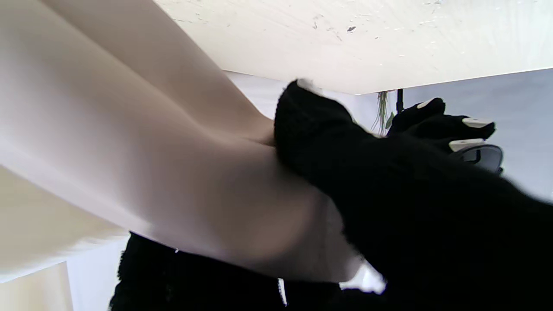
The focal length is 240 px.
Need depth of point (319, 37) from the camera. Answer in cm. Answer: 34.0 cm
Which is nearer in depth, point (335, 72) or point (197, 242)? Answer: Point (197, 242)
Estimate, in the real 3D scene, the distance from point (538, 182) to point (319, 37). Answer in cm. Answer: 111.0 cm
